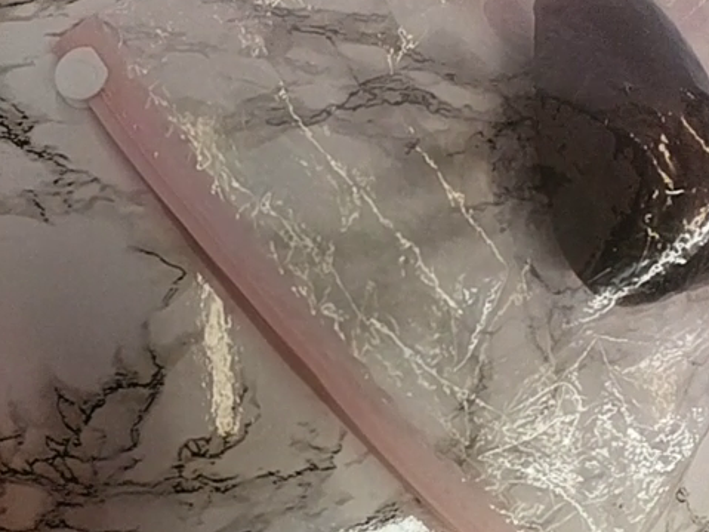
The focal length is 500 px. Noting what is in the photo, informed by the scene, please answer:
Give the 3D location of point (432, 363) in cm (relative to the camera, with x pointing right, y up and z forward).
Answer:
(2.5, -3.1, 15.4)

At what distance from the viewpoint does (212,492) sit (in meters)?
0.12

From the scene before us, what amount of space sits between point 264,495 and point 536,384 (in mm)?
102

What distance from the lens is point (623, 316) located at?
192mm

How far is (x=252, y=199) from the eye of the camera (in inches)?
5.52

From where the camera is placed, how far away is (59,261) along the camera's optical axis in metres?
0.12

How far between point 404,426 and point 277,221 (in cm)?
7.2

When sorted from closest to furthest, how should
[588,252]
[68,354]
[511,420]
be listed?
[68,354] < [588,252] < [511,420]

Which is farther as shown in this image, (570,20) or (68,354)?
(570,20)

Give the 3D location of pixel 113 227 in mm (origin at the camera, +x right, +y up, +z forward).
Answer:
(-65, 11, 125)

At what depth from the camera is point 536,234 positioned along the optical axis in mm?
178

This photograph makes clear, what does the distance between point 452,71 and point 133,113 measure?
11.2 centimetres

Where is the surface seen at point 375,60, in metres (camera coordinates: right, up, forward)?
(0.007, 0.071, 0.163)

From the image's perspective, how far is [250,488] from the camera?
127 millimetres

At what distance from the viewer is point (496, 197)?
17.3 centimetres

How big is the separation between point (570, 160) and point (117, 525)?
17.0 centimetres

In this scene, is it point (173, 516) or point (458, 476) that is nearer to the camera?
point (173, 516)

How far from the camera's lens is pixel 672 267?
0.414ft

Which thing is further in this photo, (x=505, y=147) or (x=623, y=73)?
(x=505, y=147)

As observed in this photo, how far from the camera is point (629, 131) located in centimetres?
12.5

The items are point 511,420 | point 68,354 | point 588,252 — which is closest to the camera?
point 68,354

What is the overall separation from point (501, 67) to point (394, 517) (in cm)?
17.0
